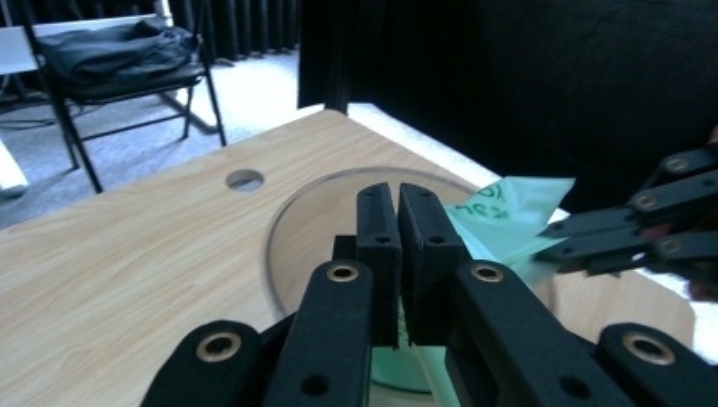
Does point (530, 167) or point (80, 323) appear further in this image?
point (530, 167)

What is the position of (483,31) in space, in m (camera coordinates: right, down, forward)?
(0.415, -0.575, 1.219)

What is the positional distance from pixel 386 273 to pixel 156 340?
0.31 meters

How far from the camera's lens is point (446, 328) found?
80 millimetres

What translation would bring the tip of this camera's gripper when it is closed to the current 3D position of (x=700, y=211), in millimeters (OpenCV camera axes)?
(136, -4, 42)

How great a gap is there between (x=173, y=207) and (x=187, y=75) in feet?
2.83

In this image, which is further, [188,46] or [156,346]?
[188,46]

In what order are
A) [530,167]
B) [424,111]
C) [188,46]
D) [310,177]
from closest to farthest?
[310,177] < [188,46] < [530,167] < [424,111]

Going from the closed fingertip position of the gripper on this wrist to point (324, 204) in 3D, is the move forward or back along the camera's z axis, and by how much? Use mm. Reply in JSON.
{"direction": "forward", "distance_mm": 145}

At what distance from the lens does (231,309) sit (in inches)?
13.53

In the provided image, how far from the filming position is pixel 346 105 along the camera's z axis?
1.63m

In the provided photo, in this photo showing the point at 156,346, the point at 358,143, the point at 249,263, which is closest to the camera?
the point at 156,346

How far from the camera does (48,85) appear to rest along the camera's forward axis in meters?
0.95

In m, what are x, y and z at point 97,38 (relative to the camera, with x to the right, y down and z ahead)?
(-0.729, -0.462, 1.016)

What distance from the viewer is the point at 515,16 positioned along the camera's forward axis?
113.6cm

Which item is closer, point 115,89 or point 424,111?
point 115,89

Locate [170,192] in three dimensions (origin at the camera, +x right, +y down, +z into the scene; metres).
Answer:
(-0.234, -0.015, 0.455)

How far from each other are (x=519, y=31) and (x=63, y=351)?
1.31 metres

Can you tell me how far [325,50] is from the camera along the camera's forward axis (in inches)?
57.73

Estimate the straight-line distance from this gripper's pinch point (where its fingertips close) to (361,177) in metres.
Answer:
0.16

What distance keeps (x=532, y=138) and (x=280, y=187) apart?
3.449ft

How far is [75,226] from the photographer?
1.292ft

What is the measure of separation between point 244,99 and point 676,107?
1.76 metres

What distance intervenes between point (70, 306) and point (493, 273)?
1.272 ft

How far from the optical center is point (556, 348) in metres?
0.05

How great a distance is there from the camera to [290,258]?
23.1cm

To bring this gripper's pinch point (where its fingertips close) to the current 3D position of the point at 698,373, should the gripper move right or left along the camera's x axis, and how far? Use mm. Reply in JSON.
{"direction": "right", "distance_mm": 35}
